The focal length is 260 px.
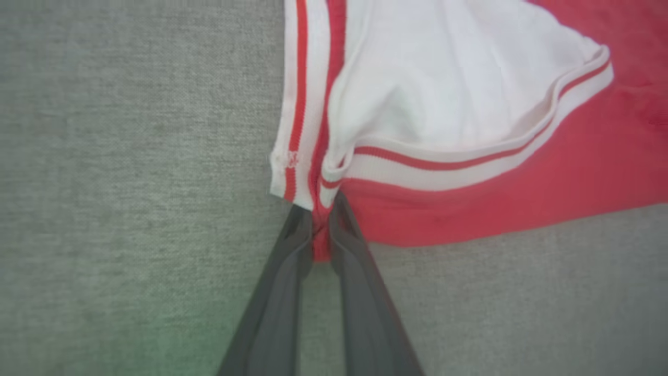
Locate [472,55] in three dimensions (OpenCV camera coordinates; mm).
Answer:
(60, -54, 110)

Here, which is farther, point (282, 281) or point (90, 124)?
point (90, 124)

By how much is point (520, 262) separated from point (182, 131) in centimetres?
15.8

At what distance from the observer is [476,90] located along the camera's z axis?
0.107 metres

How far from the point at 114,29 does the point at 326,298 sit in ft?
0.438

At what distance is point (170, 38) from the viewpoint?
0.322 feet

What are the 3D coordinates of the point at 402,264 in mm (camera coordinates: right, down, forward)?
(29, 36, 107)

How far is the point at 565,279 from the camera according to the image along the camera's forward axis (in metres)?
0.123

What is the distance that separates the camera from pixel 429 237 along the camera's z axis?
0.346ft

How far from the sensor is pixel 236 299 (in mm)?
91

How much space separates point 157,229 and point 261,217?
3.6 cm

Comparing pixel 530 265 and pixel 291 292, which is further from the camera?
pixel 530 265

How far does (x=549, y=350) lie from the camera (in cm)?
11.5

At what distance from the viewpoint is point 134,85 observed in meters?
0.093

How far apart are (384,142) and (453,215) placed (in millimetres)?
45

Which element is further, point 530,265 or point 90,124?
point 530,265

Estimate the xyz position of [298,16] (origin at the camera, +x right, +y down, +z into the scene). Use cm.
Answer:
(-1.5, -6.7, 10.4)

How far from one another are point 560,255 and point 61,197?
214 millimetres

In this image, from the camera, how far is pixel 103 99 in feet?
0.294

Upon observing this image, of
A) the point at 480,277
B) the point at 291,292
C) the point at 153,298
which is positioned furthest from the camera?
the point at 480,277

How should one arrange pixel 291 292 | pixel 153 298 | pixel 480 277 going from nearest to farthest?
pixel 291 292
pixel 153 298
pixel 480 277

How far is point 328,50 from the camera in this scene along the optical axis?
100mm
